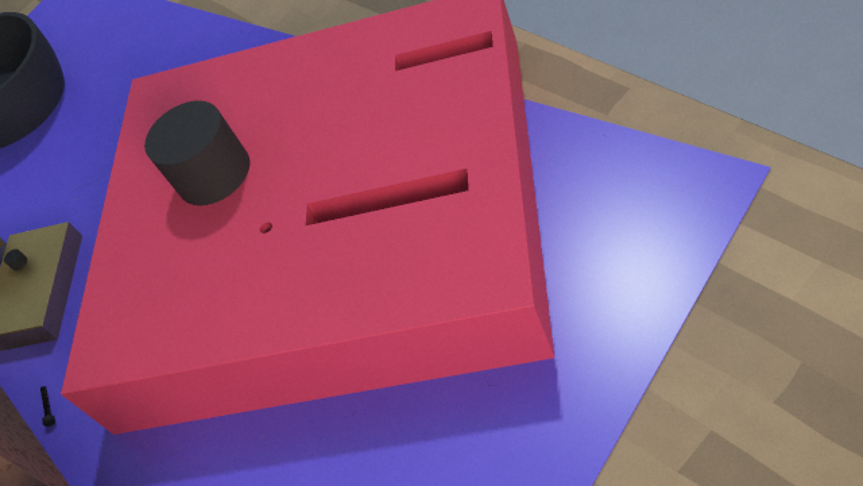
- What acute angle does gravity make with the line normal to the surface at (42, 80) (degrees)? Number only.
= 84
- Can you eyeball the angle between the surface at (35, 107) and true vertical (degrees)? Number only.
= 12
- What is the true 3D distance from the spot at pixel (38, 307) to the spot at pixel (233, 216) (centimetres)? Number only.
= 12.5
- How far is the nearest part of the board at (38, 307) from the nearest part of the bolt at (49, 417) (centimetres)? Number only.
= 2.9
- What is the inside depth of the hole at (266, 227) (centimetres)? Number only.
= 0.4
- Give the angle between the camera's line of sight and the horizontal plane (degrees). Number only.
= 50
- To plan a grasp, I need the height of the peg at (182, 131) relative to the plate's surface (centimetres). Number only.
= 3.1
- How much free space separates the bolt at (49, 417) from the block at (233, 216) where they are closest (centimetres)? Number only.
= 3.2
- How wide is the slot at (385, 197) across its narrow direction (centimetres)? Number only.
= 1.3
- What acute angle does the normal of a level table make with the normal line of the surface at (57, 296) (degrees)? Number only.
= 89
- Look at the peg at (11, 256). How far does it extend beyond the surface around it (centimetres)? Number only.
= 0.6
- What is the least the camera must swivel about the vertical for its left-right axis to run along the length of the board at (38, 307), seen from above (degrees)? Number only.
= 88
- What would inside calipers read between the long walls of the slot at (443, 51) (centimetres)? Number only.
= 1.1
